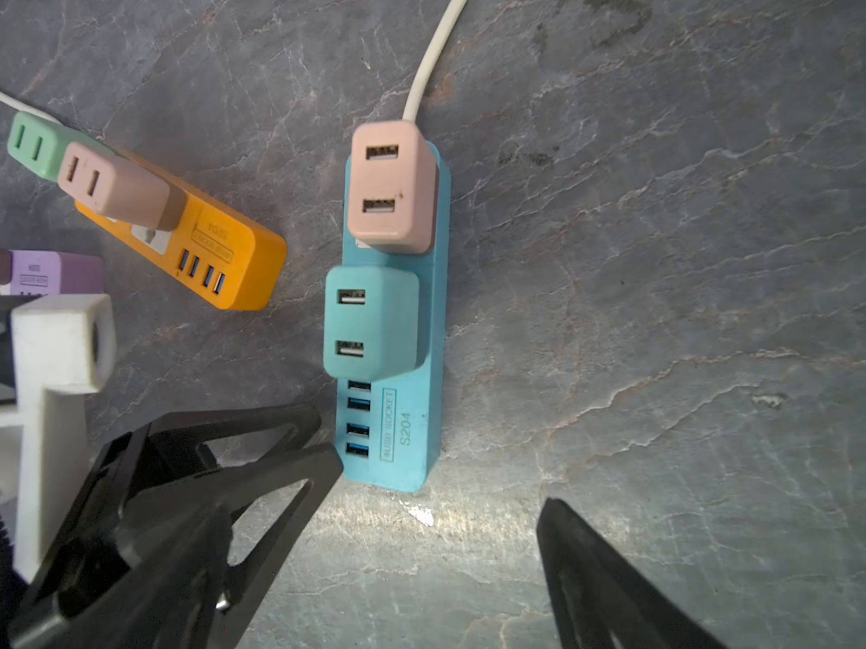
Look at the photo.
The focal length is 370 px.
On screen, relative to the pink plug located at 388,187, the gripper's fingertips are lower.
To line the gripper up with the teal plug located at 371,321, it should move 0.002 m left and 0.025 m up.
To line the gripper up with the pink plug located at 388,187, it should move 0.004 m right and 0.066 m up.
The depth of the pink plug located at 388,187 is 0.130 m.
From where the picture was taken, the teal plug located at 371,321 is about 0.134 m away.
